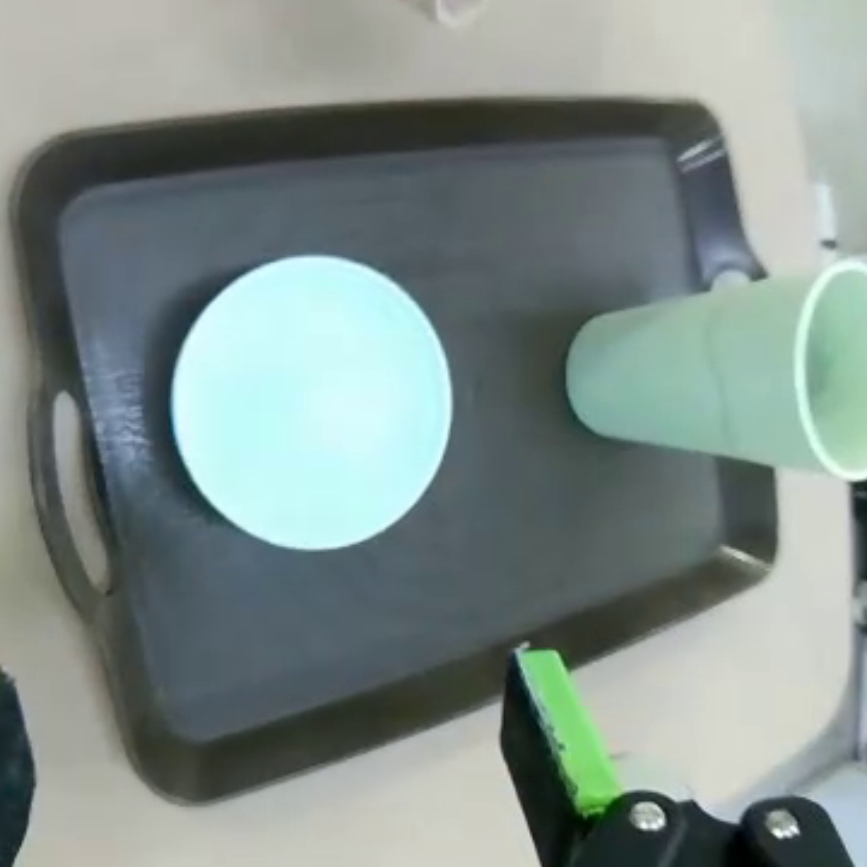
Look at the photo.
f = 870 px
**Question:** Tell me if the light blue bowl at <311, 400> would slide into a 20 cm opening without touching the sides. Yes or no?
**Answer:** yes

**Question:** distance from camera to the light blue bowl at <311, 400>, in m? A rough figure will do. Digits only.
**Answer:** 0.34

